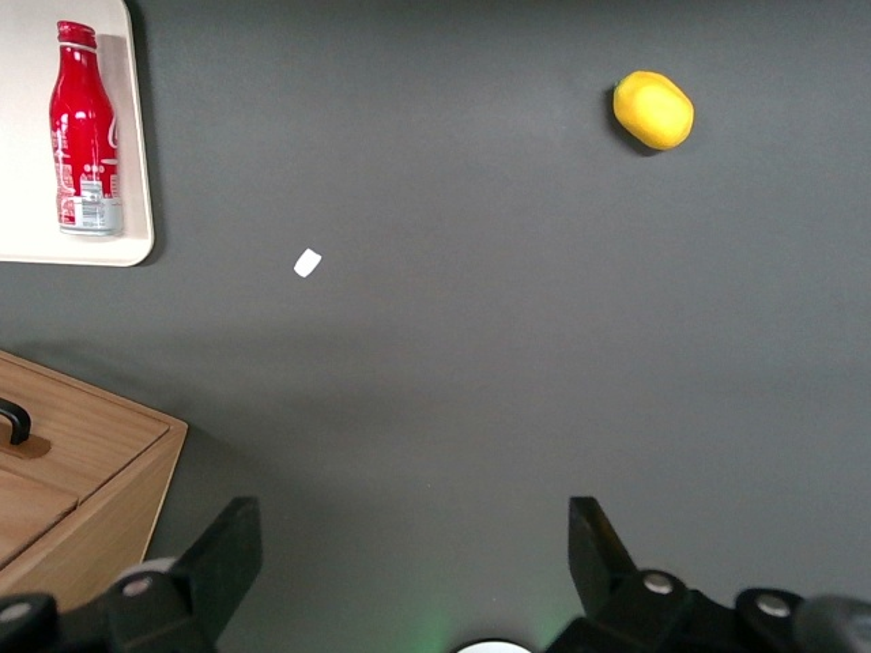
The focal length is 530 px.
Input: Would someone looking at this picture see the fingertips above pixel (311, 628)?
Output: Yes
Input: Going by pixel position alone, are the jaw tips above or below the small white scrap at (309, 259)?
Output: Below
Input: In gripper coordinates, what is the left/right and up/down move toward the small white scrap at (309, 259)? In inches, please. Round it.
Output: Left: 5 in, up: 3 in
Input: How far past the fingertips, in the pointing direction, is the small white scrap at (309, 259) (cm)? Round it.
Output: About 41 cm
